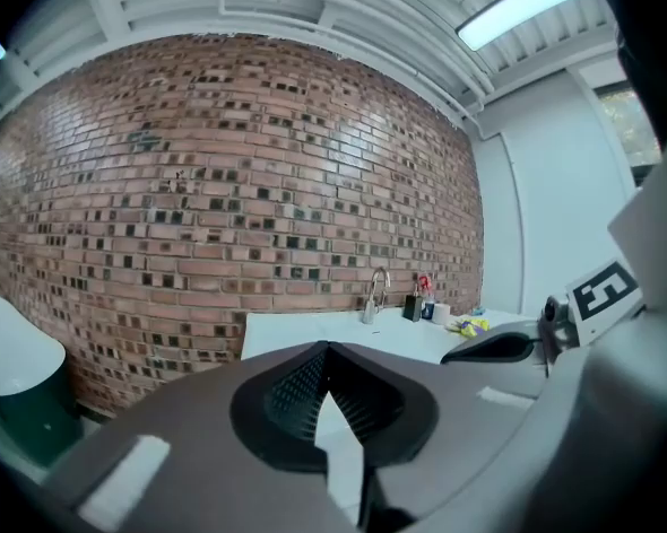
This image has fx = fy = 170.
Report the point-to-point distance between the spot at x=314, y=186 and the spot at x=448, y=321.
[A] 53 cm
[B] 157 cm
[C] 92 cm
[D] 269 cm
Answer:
C
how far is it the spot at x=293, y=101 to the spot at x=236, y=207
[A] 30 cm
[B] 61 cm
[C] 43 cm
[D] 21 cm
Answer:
B
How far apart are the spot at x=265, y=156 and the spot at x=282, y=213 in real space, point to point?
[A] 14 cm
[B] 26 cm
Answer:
B
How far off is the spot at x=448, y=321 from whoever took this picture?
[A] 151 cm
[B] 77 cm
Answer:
B
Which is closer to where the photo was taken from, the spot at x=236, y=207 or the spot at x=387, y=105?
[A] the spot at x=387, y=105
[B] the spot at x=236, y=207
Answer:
B
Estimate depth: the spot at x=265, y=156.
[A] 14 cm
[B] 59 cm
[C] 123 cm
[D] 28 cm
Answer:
B
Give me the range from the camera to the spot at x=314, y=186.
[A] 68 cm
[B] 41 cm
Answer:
A
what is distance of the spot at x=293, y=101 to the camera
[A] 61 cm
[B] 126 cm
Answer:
A
